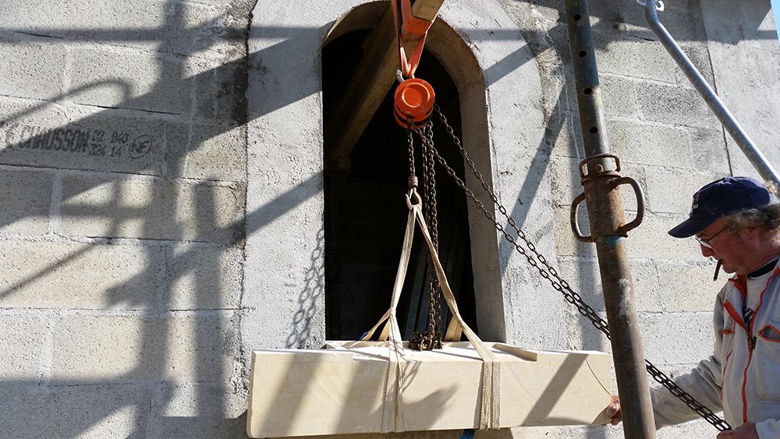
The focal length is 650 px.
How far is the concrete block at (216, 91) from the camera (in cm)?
269.3
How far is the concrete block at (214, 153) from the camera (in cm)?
260.7
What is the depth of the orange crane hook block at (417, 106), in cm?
227.3
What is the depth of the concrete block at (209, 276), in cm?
244.9
